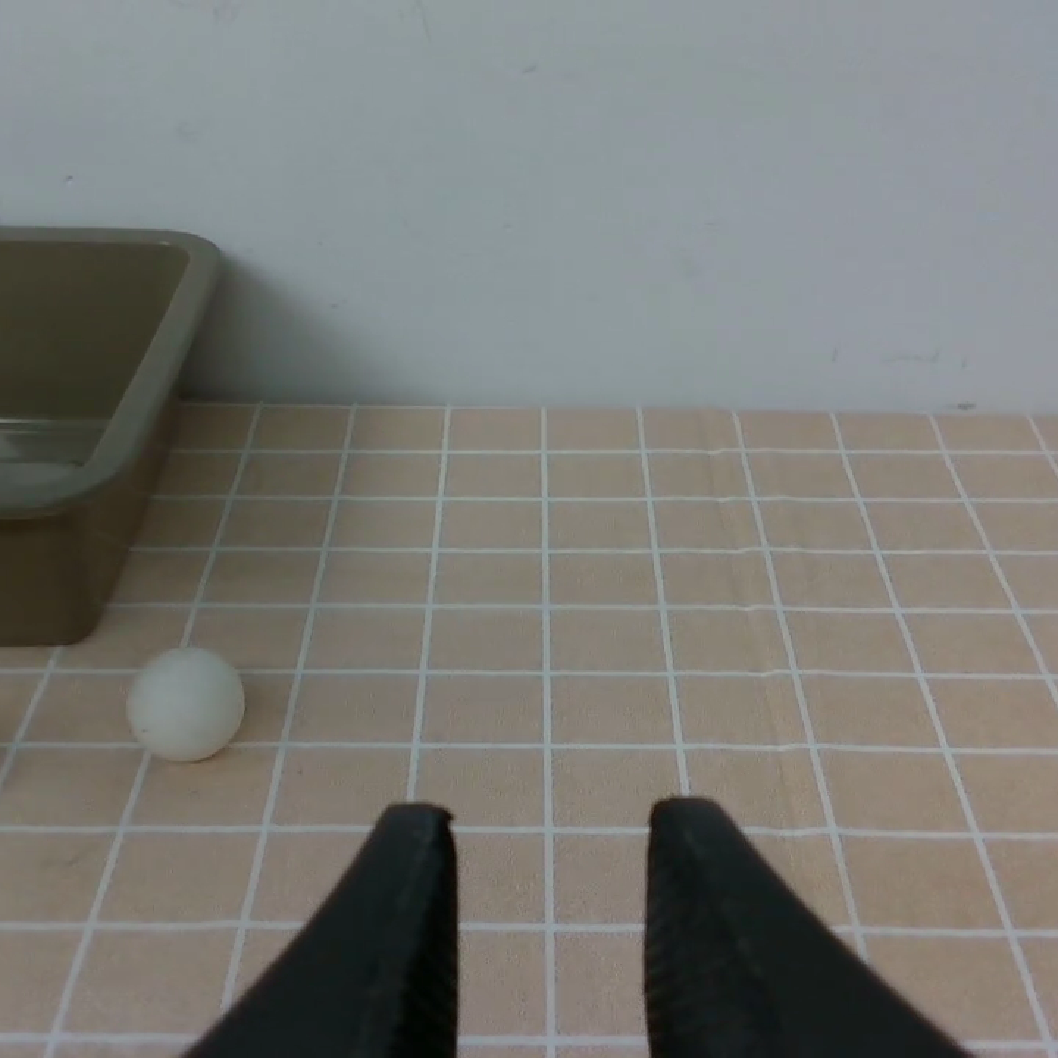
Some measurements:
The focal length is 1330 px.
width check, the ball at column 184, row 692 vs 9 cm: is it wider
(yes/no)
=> no
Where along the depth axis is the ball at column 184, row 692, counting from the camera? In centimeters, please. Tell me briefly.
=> It's roughly 46.2 cm from the lens.
